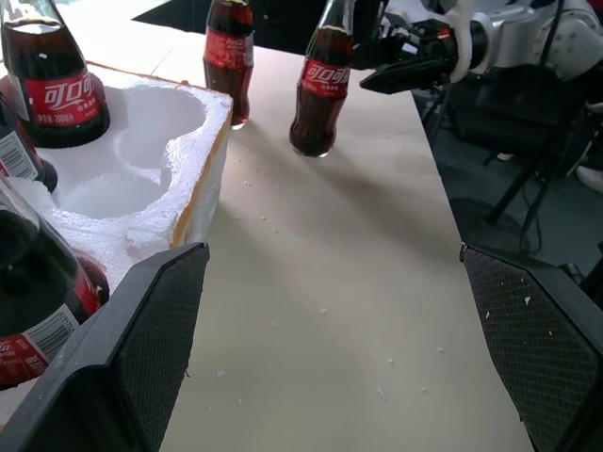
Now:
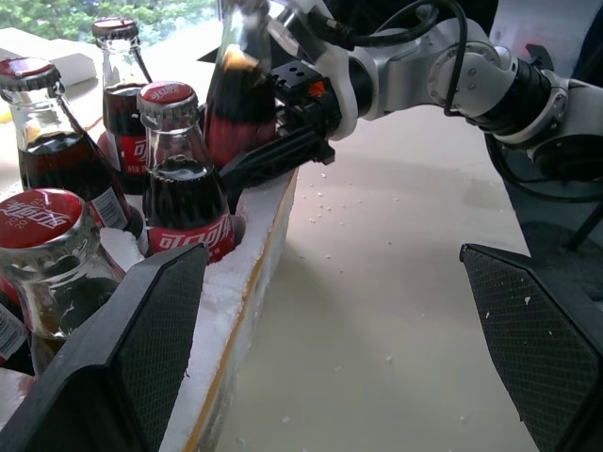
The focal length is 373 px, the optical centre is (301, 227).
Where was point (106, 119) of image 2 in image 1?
[8, 59]
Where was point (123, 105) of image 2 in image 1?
[28, 45]
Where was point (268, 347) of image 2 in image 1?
[202, 305]
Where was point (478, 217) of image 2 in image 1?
[407, 180]
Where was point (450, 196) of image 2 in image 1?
[382, 162]
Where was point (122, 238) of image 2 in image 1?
[32, 188]
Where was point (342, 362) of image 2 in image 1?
[278, 316]
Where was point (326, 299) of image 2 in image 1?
[261, 258]
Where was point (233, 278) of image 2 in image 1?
[158, 224]
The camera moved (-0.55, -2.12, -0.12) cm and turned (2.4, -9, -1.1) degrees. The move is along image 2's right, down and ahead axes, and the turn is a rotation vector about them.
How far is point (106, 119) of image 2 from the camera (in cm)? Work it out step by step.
In image 1: (8, 59)
Lens distortion: too large to triangulate
Depth ≈ 25.4 cm
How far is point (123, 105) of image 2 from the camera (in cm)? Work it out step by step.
In image 1: (28, 45)
Lens distortion: too large to triangulate
Depth ≈ 24.8 cm
